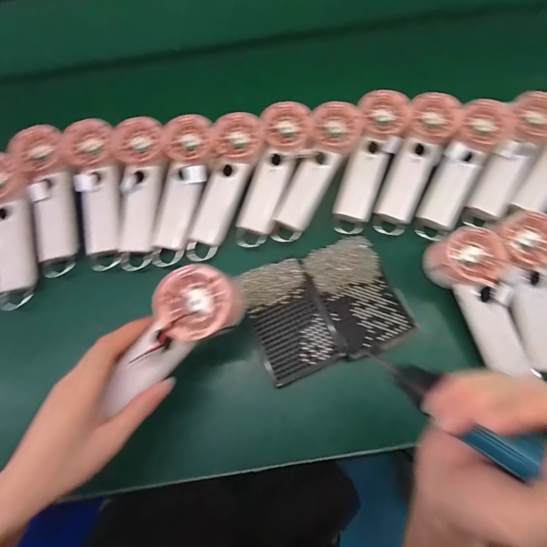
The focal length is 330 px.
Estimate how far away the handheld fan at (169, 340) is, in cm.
28.6
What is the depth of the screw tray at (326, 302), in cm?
39.2
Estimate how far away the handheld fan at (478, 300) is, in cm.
38.3
